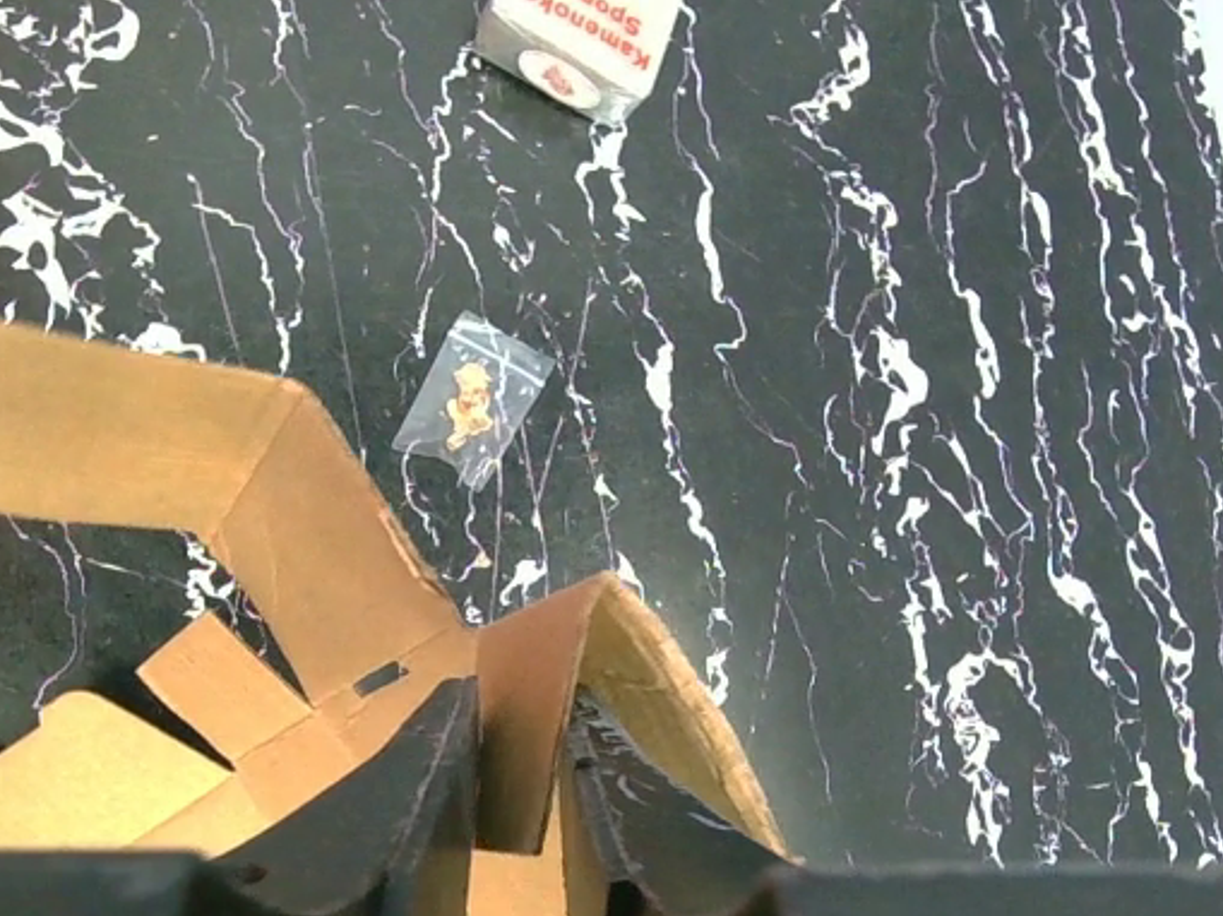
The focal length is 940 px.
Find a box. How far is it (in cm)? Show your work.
Position in the image: (589, 51)
Opposite edges: (486, 58), (661, 58)
Size in the image = 661 − 486 = 175 px
Actual size ≈ 6.8 cm
Distance from the camera = focal length × actual size / size in the image = 940 × 6.8 / 175 = 36.5 cm
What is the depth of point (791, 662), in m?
0.393
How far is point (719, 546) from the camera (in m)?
0.385
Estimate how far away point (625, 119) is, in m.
0.386
